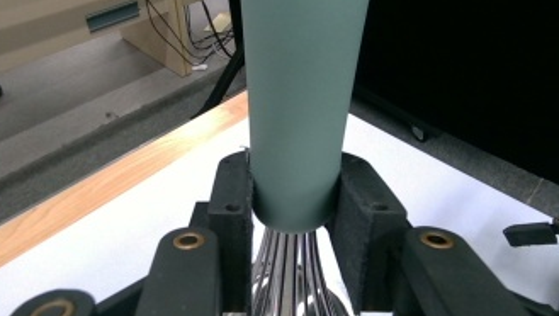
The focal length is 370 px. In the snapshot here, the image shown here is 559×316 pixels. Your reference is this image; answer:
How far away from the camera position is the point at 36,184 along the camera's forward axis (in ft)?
4.186

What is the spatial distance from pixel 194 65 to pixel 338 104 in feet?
5.983

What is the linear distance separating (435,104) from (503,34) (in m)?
0.276

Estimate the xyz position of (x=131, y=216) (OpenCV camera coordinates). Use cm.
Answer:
(-17.6, 7.0, 42.6)

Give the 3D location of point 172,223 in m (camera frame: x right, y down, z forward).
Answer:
(-0.125, 0.076, 0.421)

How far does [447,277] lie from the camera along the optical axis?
0.200 ft

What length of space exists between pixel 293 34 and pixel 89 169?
1.464 meters

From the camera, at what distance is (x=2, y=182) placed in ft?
4.167

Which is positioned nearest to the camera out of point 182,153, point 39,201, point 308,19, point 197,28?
point 308,19

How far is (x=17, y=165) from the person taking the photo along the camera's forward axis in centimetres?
131.7

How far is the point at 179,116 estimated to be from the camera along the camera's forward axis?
1.578 metres

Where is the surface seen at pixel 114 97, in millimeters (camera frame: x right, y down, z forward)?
(-751, -275, 1631)

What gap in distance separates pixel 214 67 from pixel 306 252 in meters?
1.847

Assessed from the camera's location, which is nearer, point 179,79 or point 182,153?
point 182,153

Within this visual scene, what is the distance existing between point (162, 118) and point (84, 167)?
1.247 ft

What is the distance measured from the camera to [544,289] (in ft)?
1.263

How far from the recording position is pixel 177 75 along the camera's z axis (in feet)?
5.806

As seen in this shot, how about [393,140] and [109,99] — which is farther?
[109,99]

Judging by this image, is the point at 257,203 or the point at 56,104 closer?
the point at 257,203

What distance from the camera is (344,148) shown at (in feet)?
1.712

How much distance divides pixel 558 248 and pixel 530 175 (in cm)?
117.4

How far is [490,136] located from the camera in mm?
1074

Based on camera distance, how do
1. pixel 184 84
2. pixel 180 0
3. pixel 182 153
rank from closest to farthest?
pixel 182 153 < pixel 180 0 < pixel 184 84
